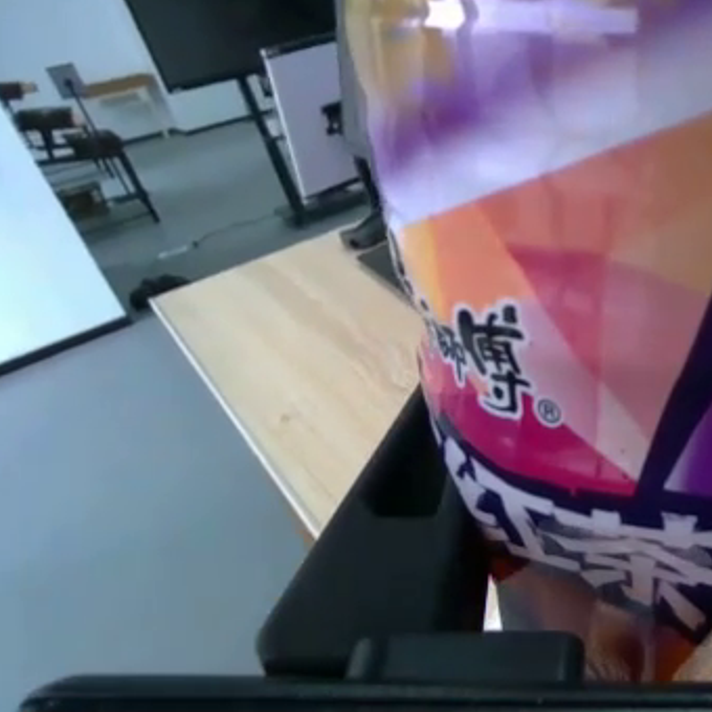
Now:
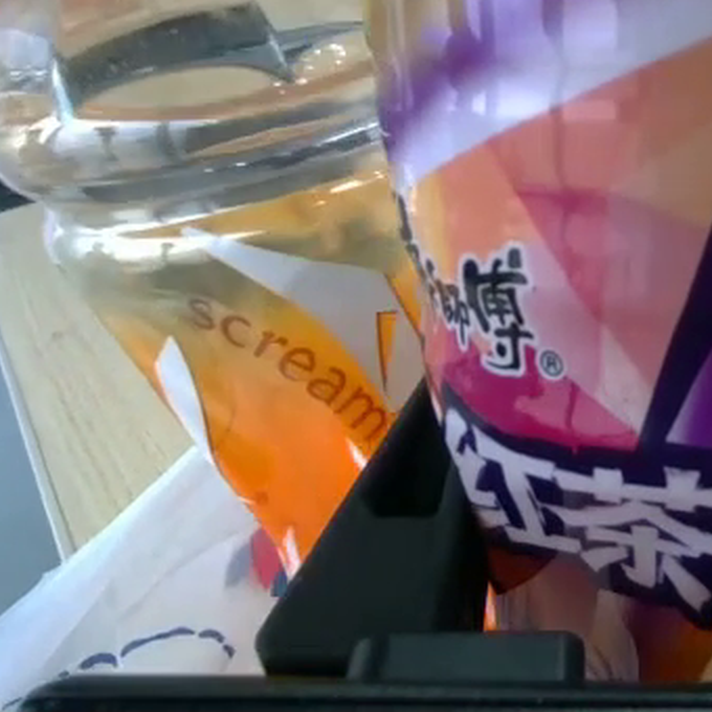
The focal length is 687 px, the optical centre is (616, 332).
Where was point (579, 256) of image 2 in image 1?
moved
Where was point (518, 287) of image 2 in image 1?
moved
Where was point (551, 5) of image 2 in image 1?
moved
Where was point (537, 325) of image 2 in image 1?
moved
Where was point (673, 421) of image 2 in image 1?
moved
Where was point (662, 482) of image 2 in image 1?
moved
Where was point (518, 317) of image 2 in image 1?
moved
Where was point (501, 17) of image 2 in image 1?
moved
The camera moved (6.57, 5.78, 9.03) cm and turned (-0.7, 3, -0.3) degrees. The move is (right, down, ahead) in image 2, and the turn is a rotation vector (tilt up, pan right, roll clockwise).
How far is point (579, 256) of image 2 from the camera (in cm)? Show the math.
Match in image 1: it moved, so can't triangulate
Depth ≈ 5.8 cm
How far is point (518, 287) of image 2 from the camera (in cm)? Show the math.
Match in image 1: it moved, so can't triangulate
Depth ≈ 6.1 cm
